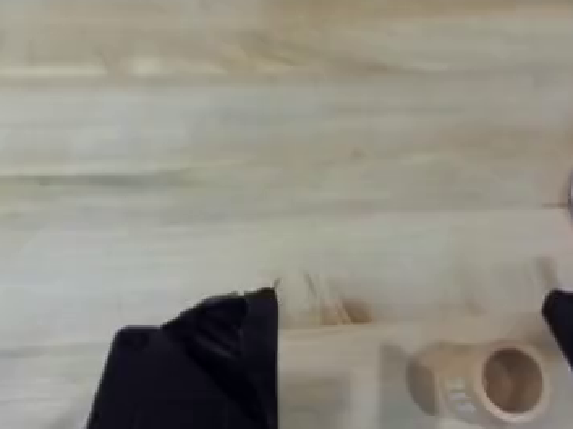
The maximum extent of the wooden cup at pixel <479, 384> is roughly 10.0 cm.
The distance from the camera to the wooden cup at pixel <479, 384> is 40.1 cm.
